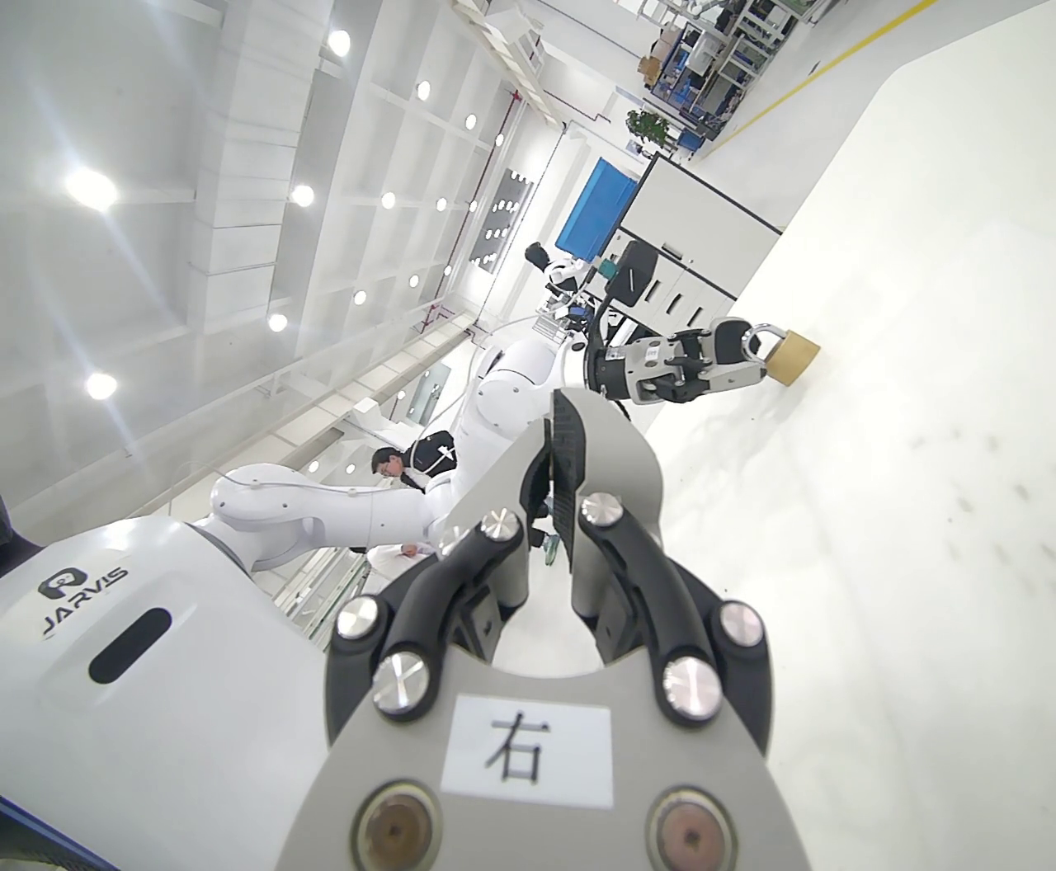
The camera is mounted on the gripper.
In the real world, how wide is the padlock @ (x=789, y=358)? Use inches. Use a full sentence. The breadth of the padlock @ (x=789, y=358) is about 1.5 in.
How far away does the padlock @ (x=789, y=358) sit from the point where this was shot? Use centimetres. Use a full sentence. From the viewpoint of this photo, the padlock @ (x=789, y=358) is 35.6 cm away.
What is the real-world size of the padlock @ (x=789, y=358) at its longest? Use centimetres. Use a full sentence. The estimate for the length of the padlock @ (x=789, y=358) is 6.3 cm.
